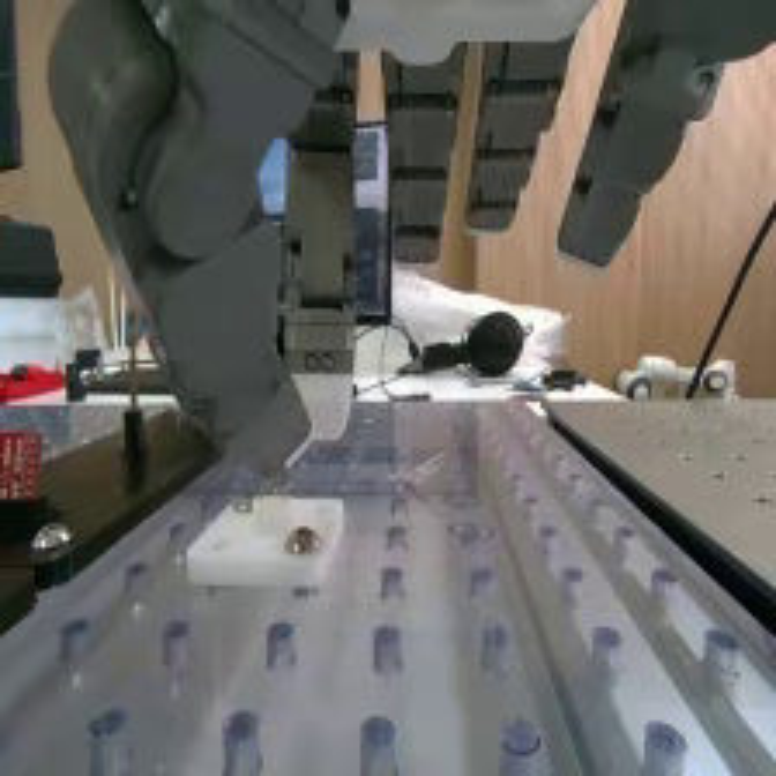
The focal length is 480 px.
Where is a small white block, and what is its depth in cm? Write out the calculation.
Position in the image: (237, 549)
Endpoints: (199, 538), (338, 544)
Apparent size = sqrt((338 - 199)**2 + (544 - 538)**2) = 139 px
Real size ~ 4.0 cm
Depth = focal length * real size / apparent size = 480 * 4.0 / 139 = 13.8 cm
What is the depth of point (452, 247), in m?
2.640
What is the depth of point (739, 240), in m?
2.523
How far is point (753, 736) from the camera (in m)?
0.083
